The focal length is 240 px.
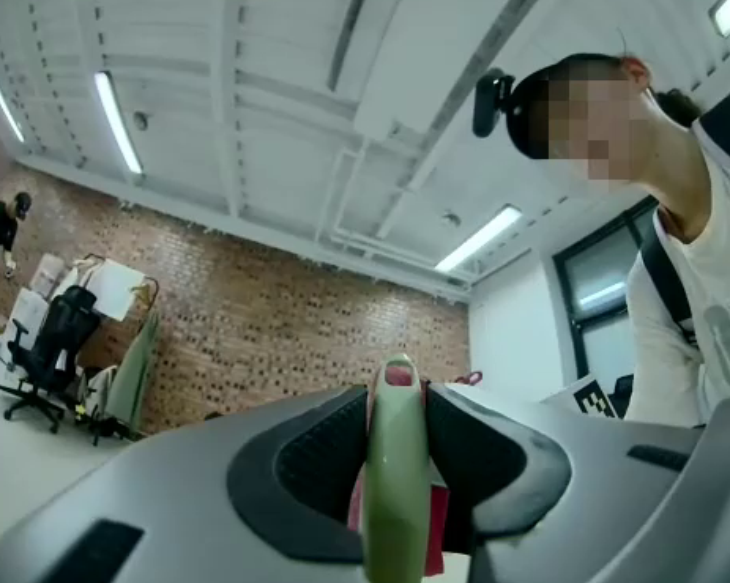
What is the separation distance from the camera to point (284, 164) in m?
2.198

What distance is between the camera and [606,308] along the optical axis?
1.613m

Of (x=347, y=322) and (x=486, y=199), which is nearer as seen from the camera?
(x=486, y=199)

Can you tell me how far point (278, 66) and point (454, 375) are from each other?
371.0 cm

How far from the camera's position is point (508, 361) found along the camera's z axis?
2401mm

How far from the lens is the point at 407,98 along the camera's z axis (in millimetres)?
1175

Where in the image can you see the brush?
(391, 493)

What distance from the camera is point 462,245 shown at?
7.274ft

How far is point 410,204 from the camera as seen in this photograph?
240.8 cm

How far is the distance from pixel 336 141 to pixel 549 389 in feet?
9.922

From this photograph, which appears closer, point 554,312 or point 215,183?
point 554,312

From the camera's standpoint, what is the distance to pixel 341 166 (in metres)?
2.075

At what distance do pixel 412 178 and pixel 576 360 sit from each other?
7.819 ft

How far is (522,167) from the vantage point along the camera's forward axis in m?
1.725

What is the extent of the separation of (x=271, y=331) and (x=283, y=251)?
983mm

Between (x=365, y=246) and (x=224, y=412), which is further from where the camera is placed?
(x=365, y=246)

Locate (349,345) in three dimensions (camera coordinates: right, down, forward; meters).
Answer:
(-0.180, 0.613, 2.680)

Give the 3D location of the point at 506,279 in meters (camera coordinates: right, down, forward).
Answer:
(1.792, -0.126, 2.716)
